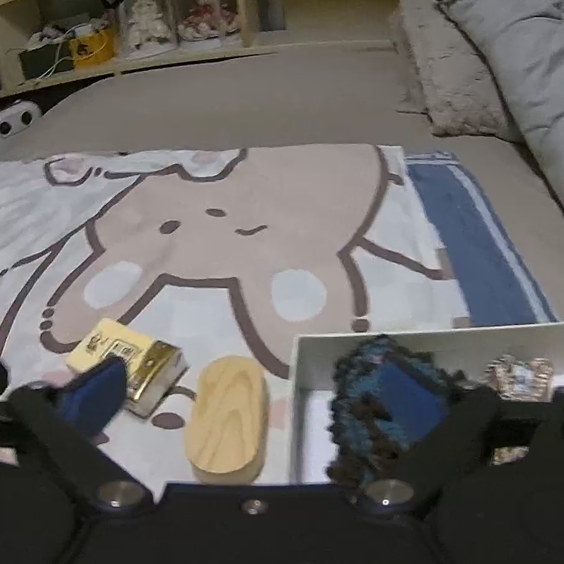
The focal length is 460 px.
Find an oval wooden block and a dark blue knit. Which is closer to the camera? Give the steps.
Oval wooden block: at (226, 421), depth: about 26.3 cm
Dark blue knit: at (362, 362), depth: about 23.6 cm
Comparison: 23.6 < 26.3
Closer to the camera: dark blue knit
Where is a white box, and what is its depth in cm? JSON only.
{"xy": [311, 374], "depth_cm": 27.3}
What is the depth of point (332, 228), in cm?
42.9
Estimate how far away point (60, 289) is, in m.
0.40
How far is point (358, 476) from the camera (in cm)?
20.2
